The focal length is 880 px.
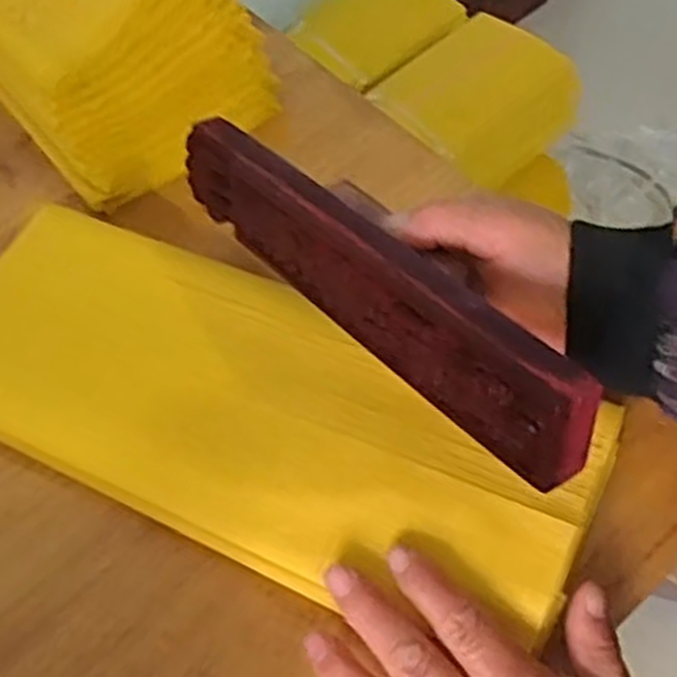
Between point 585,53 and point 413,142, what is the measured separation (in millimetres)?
909

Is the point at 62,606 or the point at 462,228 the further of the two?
the point at 62,606

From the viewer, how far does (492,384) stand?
305 mm

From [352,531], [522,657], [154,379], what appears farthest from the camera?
[154,379]

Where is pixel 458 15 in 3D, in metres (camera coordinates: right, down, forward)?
(0.127, -0.343, 0.911)

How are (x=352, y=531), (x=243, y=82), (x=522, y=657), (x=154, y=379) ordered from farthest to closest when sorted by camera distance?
1. (x=243, y=82)
2. (x=154, y=379)
3. (x=352, y=531)
4. (x=522, y=657)

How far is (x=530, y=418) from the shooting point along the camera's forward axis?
0.295m

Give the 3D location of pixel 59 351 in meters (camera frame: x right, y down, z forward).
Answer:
(-0.129, 0.006, 0.424)

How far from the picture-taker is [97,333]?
1.413 ft

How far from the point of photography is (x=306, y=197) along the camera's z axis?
1.244ft

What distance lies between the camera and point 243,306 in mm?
432

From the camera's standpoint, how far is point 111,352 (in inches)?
16.64

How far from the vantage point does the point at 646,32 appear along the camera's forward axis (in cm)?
128.5

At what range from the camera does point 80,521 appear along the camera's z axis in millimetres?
418

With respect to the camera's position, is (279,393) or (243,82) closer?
(279,393)

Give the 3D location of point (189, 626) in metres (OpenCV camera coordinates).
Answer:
(-0.062, 0.122, 0.387)

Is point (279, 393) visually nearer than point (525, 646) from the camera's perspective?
No

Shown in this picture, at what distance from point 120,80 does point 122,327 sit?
5.61 inches

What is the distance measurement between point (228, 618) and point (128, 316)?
14.9 cm

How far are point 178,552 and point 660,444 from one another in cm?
22.5

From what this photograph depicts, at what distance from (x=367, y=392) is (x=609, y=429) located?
0.108m

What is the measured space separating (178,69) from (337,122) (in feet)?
0.320

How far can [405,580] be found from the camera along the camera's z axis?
0.347 metres
